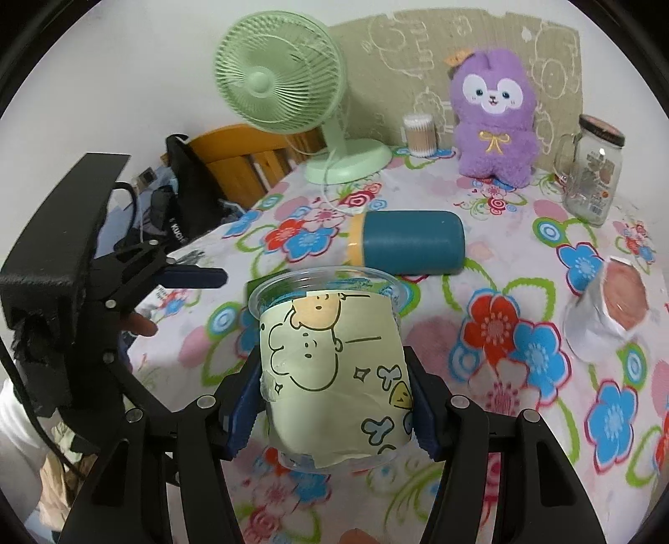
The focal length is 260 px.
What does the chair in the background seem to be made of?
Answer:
Wood
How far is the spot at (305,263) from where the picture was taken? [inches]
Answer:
12.1 in
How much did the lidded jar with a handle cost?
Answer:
Can't tell from the photo
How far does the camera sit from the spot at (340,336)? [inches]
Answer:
3.4 in
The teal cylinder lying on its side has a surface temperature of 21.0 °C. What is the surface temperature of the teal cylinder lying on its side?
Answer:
21.0 °C
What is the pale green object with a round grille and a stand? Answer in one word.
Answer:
Fan
